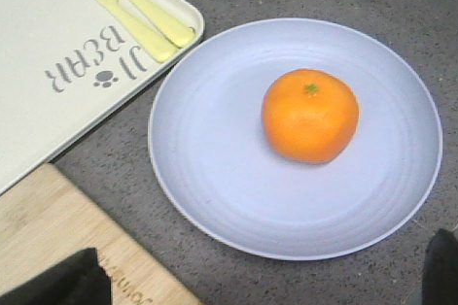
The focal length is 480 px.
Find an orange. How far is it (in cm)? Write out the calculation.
Position in the image: (310, 109)
Edges: (263, 107), (355, 124)
Size in the image = sqrt((355 - 263)^2 + (124 - 107)^2) = 94 px
Physical size ≈ 6.9 cm
Depth = focal length * physical size / size in the image = 480 * 6.9 / 94 = 35.2 cm
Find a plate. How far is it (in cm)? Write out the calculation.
Position in the image: (267, 204)
Edges: (149, 139), (440, 139)
Size in the image = 440 - 149 = 291 px
Physical size ≈ 21.8 cm
Depth = focal length * physical size / size in the image = 480 * 21.8 / 291 = 36.0 cm
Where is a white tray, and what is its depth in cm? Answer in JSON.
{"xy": [53, 63], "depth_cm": 42.5}
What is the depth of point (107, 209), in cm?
36.1
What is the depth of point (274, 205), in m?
0.36
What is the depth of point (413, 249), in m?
0.34
